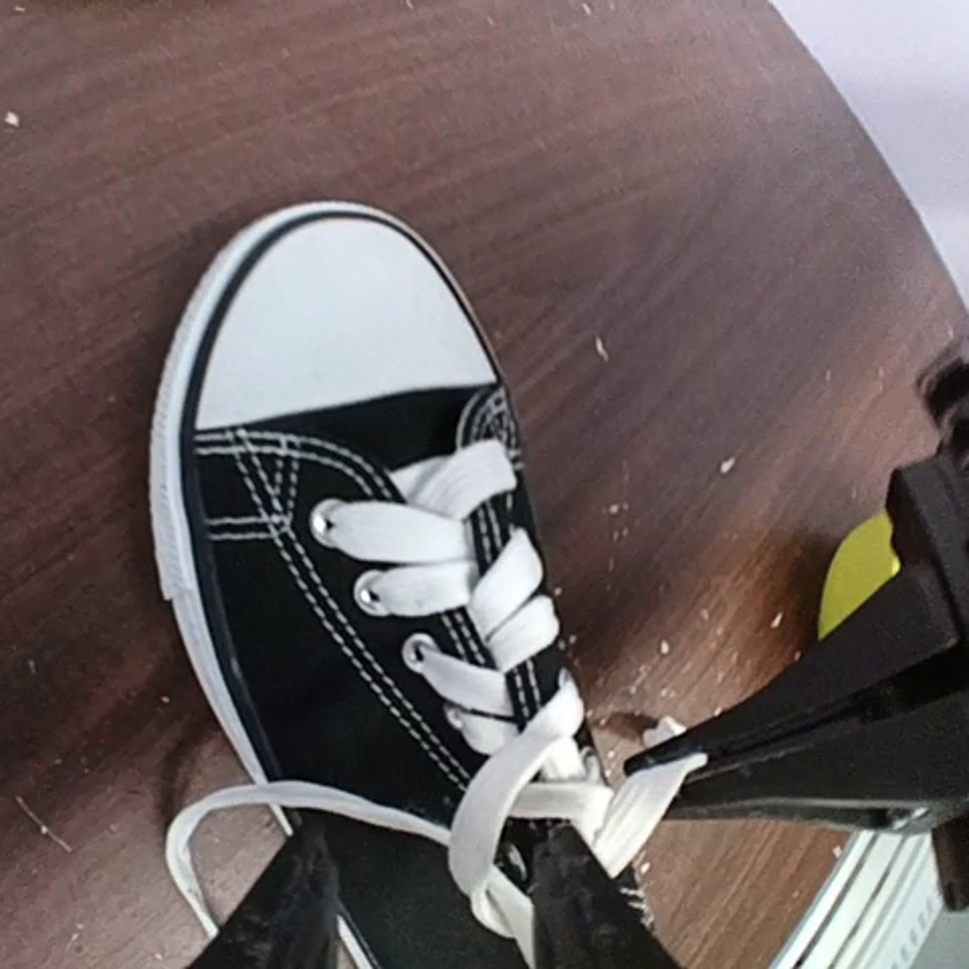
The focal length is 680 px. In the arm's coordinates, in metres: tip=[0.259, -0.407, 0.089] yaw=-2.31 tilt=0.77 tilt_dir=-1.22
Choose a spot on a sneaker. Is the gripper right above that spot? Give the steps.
Sneaker: pixel (352, 556)
Where the gripper would land: (346, 800)
Error right in the image ≈ -0.003 m
Error up in the image ≈ 0.051 m
Image right, in the arm's axes = (cos(yaw), sin(yaw)) = (cos(-2.31), sin(-2.31)) = (-0.674, -0.739)
Image up, in the arm's axes = (-sin(yaw), cos(yaw)) = (0.739, -0.674)
Move = error right × image right + error up × image up = -0.003 × (-0.674, -0.739) + 0.051 × (0.739, -0.674) = (0.040, -0.032) m
Target = tip + move = (0.259, -0.407) + (0.040, -0.032) = (0.299, -0.439) m
Distance to move = √(0.040² + (-0.032)²) = 0.051 m
Lined up (within 0.02 m)? 0.051 ≥ 0.02, so no
